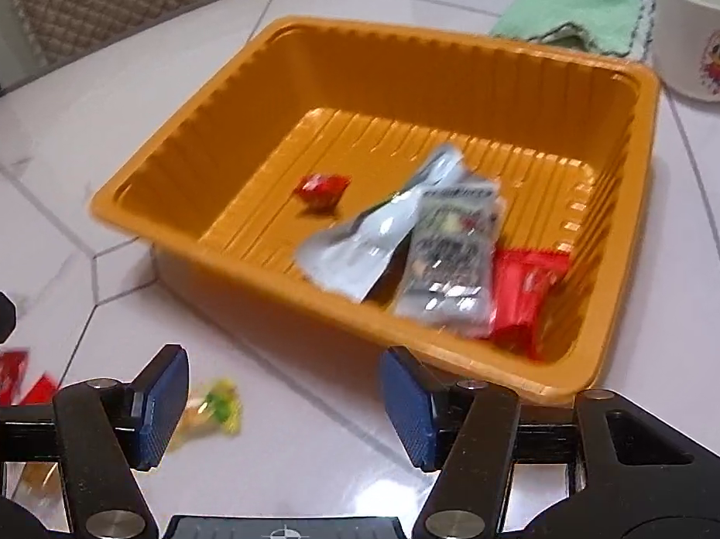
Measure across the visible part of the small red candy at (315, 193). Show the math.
Actual span: about 2.9 cm
Edge pixels: (293, 190), (341, 197)
Span in pixels = sqrt((341 - 293)^2 + (197 - 190)^2) = 49 px
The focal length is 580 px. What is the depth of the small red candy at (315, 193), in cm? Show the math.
Depth = focal length * actual span / span in pixels = 580 * 2.9 / 49 = 34.3 cm
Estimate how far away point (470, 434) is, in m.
0.077
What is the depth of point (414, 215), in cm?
30.5
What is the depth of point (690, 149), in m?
0.314
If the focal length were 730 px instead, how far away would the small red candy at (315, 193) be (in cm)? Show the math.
Depth = focal length * actual span / span in pixels = 730 * 2.9 / 49 = 43.2 cm
